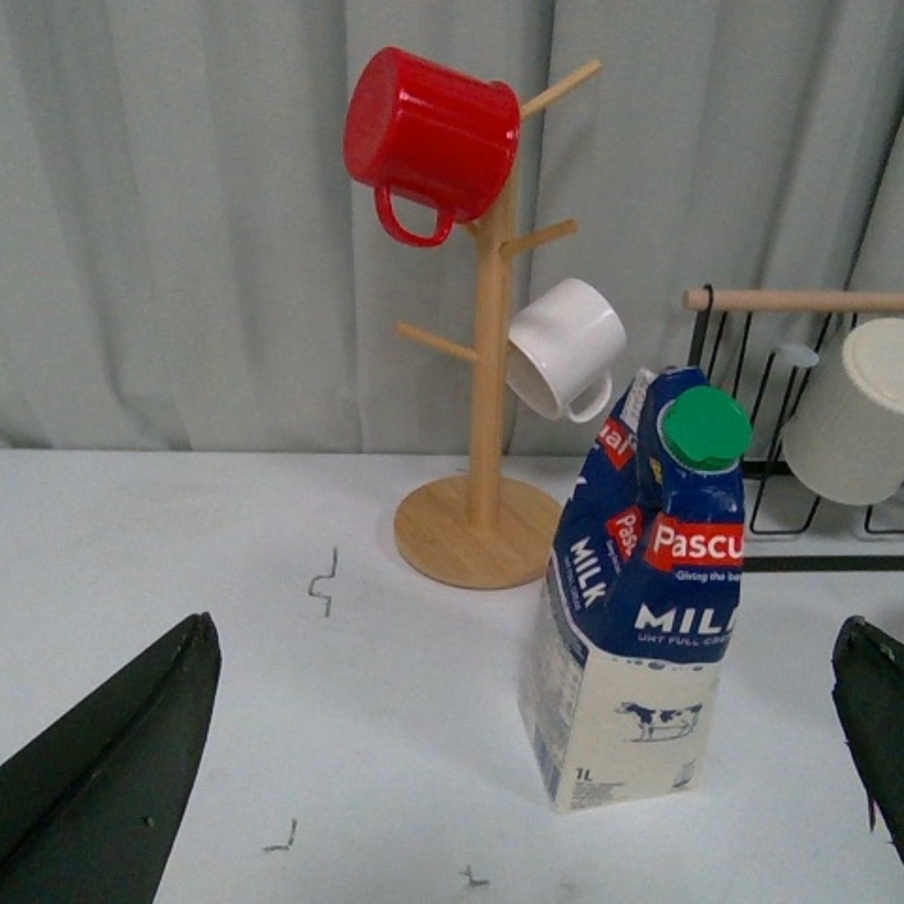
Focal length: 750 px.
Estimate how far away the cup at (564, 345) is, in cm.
49.5
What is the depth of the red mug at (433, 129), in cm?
36.9
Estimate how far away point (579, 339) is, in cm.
47.9
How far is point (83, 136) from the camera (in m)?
0.488
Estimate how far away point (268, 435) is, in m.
0.635
